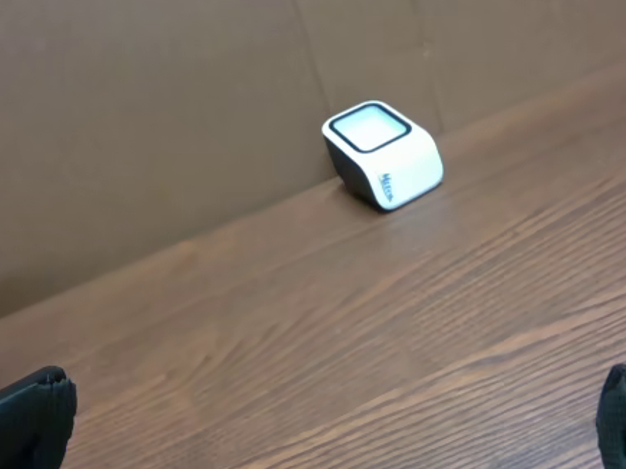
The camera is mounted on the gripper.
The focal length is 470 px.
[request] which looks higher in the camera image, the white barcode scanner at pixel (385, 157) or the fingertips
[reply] the white barcode scanner at pixel (385, 157)
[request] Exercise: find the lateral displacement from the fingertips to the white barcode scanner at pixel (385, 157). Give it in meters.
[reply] right 0.067m
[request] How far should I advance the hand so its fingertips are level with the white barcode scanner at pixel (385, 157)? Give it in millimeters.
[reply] 406mm
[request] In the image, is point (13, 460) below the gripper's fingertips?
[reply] yes
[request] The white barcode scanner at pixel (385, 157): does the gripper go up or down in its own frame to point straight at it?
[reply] down
